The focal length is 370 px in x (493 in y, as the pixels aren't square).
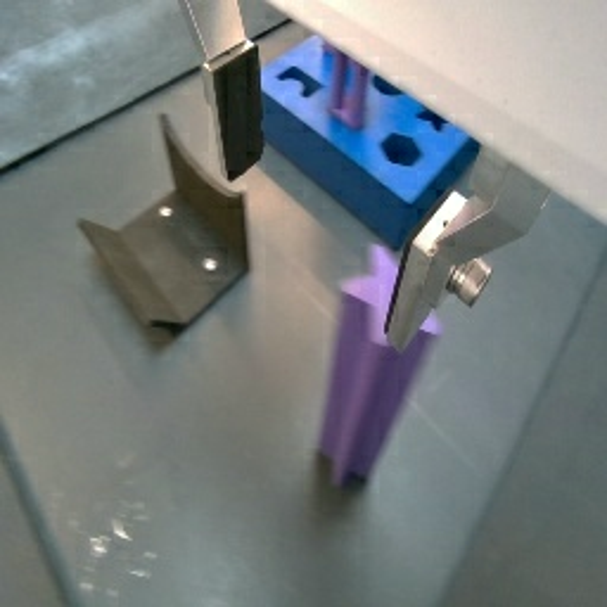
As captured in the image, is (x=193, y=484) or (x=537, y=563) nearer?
(x=537, y=563)

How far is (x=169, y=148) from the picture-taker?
1.201ft

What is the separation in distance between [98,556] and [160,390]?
0.10m

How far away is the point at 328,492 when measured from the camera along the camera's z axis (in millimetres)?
272

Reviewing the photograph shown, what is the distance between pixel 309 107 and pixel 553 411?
317mm

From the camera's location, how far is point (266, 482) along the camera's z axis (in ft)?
0.90

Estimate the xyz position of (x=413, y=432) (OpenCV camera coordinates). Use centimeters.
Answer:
(9.3, 7.8, 29.4)

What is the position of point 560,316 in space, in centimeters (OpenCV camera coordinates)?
(25.3, 1.0, 35.1)

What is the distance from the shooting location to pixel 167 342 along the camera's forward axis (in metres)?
0.33

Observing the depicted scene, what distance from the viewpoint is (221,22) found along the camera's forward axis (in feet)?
0.40

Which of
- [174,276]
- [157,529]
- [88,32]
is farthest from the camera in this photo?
[88,32]

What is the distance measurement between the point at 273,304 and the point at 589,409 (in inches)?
10.11

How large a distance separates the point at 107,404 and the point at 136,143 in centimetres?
26.3

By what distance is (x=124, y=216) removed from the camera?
15.46 inches

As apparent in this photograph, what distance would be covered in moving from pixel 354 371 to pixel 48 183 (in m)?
0.40

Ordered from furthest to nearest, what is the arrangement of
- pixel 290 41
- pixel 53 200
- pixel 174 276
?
pixel 290 41, pixel 53 200, pixel 174 276

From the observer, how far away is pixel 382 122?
1.313 ft

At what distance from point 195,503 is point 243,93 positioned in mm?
218

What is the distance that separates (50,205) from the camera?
0.40 metres

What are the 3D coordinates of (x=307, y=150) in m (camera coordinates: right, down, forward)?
(0.012, -0.128, 0.414)

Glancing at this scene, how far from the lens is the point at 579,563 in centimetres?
20.8

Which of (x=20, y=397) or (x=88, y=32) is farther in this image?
(x=88, y=32)

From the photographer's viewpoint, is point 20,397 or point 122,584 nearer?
point 122,584
